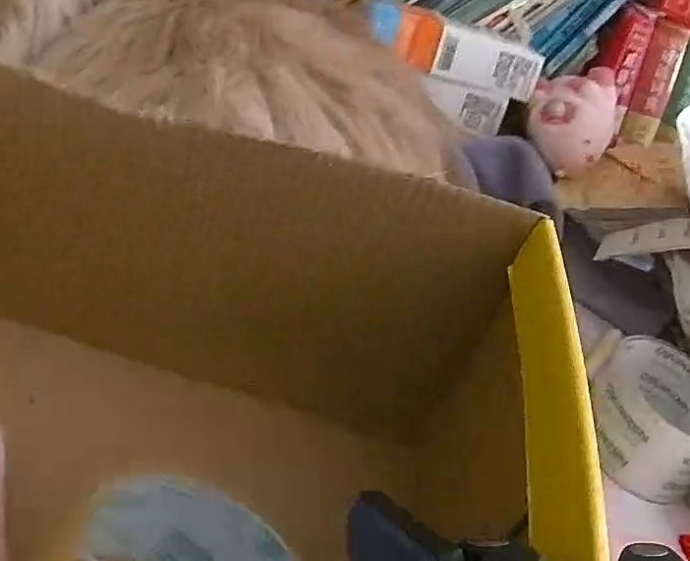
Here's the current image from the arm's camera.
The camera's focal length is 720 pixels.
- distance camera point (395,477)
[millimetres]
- 278 mm.
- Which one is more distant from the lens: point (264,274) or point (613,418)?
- Point (613,418).
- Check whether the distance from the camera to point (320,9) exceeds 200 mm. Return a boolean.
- True
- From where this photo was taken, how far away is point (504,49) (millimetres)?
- 535 mm.
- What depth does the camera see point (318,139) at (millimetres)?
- 312 mm.
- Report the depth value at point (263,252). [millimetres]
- 247 mm.
